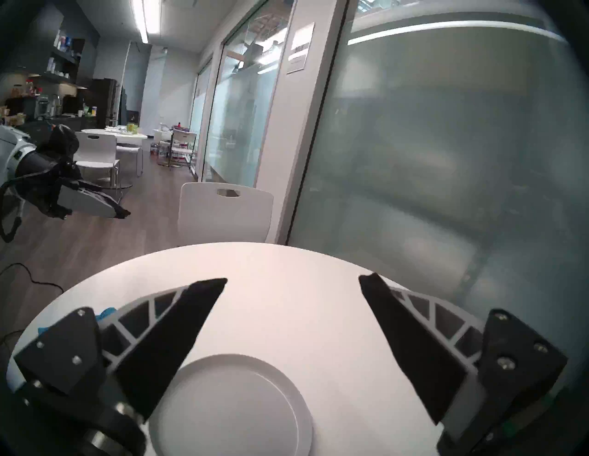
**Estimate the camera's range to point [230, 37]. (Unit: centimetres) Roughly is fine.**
Around 285cm

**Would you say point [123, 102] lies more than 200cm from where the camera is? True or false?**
True

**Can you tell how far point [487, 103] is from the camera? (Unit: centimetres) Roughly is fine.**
Around 54cm

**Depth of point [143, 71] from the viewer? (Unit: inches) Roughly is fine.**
Around 166in

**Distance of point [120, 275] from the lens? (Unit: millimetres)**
Around 410mm

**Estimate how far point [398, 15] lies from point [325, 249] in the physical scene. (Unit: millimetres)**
Around 1103mm

